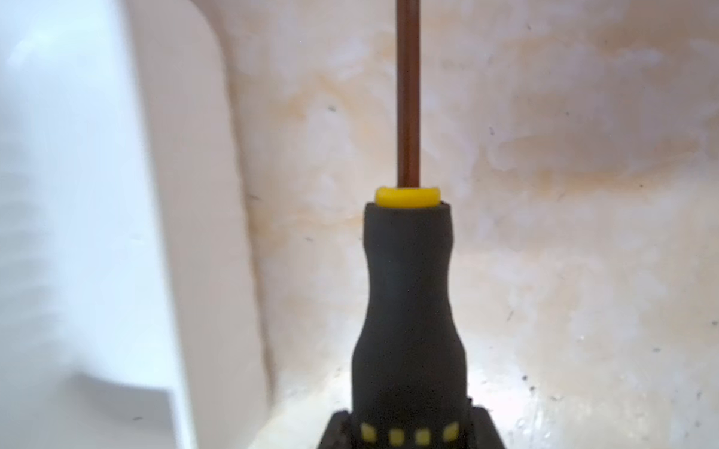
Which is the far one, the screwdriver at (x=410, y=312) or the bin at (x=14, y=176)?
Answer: The bin.
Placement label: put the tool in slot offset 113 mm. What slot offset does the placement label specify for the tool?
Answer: The placement label specifies a slot offset of 113 mm.
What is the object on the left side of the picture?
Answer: It is a white container, of which only a part is visible.
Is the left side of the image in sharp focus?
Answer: No, the left side of the image appears noticeably blurred.
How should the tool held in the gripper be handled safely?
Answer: It should be held firmly by its handle, with the shaft pointed away from people.
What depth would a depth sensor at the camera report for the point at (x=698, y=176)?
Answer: 0.135 m.
